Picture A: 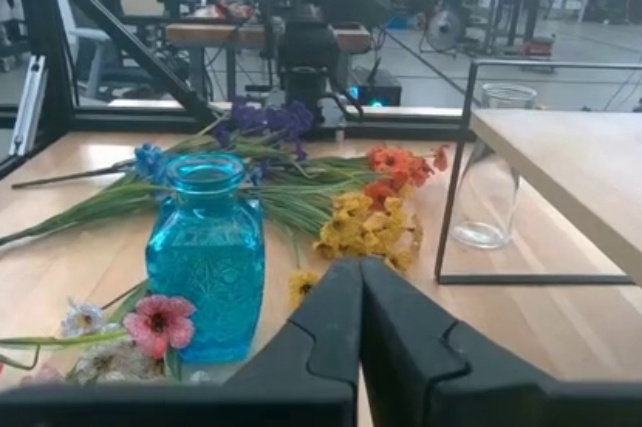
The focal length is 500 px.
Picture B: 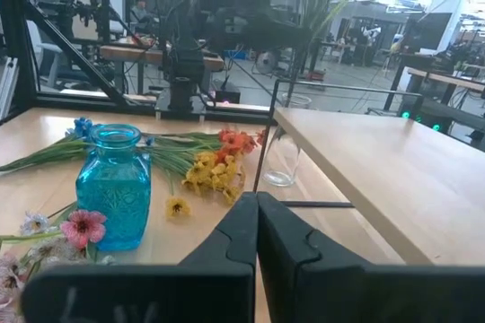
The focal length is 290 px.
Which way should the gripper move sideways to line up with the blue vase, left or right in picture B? left
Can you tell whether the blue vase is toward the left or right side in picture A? left
